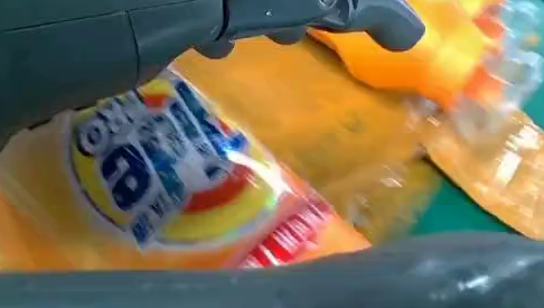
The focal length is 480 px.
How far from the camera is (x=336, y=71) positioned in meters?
0.302

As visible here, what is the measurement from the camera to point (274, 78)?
0.275 meters

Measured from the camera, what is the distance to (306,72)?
0.952 ft

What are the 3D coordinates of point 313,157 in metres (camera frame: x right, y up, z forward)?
(0.021, -0.002, 0.242)

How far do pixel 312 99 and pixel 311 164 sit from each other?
5.2 centimetres

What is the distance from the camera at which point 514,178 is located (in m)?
0.287

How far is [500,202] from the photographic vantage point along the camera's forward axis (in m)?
0.267

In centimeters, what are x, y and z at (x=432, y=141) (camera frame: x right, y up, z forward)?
(9.6, 0.7, 28.3)

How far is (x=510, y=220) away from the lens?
0.260 meters

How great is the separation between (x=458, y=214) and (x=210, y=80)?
150 millimetres

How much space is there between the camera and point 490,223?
256 mm

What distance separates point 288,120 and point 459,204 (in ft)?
0.342

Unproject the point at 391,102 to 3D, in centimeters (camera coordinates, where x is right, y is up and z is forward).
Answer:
(7.4, 3.2, 29.7)

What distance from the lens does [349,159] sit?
0.824ft

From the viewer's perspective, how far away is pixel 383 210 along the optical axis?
0.771 feet
